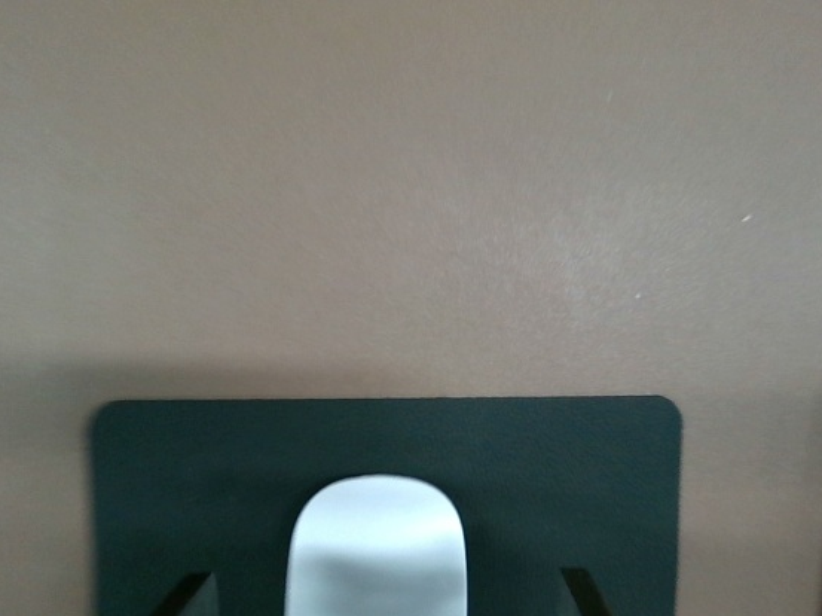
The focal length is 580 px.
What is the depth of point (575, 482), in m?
0.205
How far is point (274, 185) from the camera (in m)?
0.186
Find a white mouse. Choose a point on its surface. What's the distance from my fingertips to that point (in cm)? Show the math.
Where the fingertips would meet: pixel (390, 581), depth ~ 16.4 cm
White mouse: pixel (378, 581), depth ~ 18.8 cm
Ahead = object depth - fingertip depth = 18.8 - 16.4 = 2.4 cm
Right of the fingertips ~ -0.6 cm
Down from the fingertips ~ 0.9 cm
Straight-line distance = sqrt(ahead**2 + right**2 + down**2) = sqrt(2.4**2 + (-0.6)**2 + 0.9**2) = 2.6 cm
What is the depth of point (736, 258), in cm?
20.3
